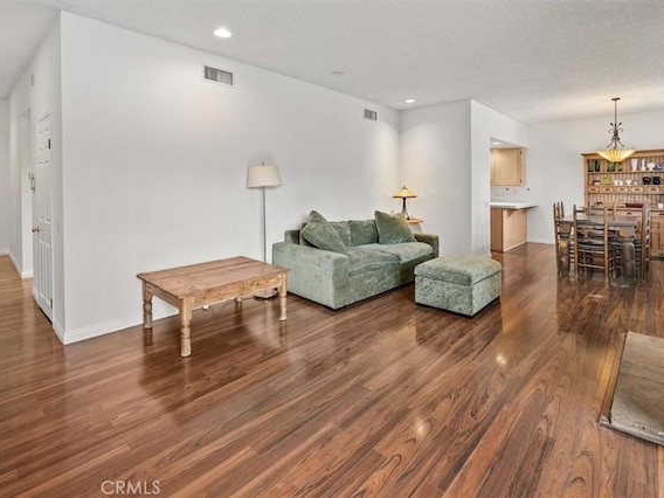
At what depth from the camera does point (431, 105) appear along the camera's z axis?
6.51 meters

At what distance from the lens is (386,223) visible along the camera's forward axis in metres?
5.63

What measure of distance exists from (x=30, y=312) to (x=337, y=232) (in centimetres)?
356

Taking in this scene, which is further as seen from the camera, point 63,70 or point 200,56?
point 200,56

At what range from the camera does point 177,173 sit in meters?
3.94

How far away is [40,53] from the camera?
3.85 metres

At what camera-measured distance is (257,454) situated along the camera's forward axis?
193 centimetres

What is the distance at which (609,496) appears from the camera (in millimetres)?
1629

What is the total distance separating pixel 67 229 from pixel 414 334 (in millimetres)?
3130

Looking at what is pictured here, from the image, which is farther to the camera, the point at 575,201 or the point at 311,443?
the point at 575,201

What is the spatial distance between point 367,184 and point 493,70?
243cm

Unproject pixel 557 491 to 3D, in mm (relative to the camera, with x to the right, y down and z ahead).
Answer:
(964, 1039, 1656)

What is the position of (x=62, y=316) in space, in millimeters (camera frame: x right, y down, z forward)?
(-2348, 586, 3385)

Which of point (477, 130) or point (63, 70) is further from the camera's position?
point (477, 130)

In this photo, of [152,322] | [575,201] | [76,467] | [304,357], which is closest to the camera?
[76,467]

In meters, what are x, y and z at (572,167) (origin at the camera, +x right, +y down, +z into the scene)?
(5.14, -1.74, 8.26)

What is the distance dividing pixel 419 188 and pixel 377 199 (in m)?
0.84

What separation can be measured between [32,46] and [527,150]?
353 inches

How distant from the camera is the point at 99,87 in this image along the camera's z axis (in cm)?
338

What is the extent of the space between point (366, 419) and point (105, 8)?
3.65 meters

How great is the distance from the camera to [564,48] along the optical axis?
4031mm

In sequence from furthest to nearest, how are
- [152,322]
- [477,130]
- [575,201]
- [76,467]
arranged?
[575,201] → [477,130] → [152,322] → [76,467]

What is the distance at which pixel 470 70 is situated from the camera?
4.71m
